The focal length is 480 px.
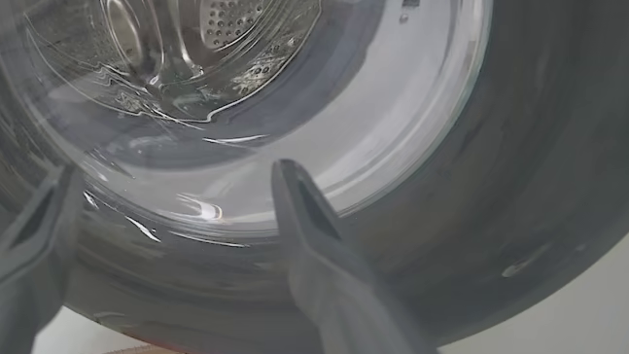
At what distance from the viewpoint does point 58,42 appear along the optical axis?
0.36 m

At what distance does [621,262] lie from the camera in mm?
987

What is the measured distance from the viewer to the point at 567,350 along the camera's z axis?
0.79 m

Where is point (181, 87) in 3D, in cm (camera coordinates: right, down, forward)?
(-12.5, -8.4, 43.4)

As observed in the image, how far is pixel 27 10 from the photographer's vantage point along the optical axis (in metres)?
0.33

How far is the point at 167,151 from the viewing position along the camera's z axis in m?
0.44

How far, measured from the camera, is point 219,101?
45.4 cm

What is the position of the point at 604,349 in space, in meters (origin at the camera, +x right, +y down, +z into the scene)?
(0.409, 0.248, 0.810)

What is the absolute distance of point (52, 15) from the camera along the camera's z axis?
34.2cm

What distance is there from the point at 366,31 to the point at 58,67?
0.888 ft

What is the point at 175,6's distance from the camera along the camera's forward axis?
0.39m

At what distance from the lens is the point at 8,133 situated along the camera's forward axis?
13.14 inches

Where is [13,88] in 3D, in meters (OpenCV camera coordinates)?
(-0.239, -0.069, 0.338)
